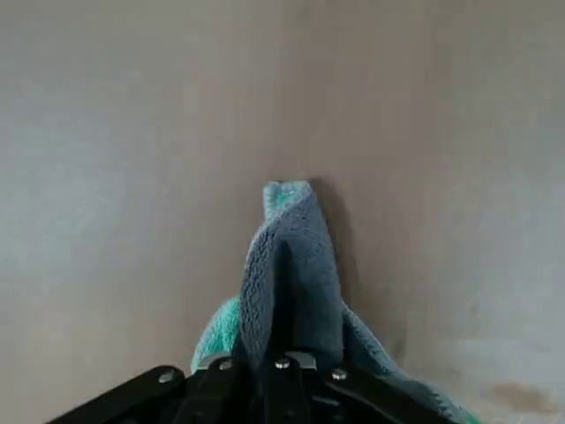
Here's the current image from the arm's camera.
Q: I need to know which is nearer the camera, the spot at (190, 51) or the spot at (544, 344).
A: The spot at (190, 51).
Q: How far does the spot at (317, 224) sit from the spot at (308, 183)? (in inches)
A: 0.8 inches.
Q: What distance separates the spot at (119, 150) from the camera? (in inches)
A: 5.8 inches.
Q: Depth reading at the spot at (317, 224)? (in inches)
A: 5.4 inches.
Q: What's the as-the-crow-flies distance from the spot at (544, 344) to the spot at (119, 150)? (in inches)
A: 8.4 inches.
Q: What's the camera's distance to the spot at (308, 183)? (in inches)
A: 5.8 inches.
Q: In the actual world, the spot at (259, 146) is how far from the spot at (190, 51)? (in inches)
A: 1.8 inches.
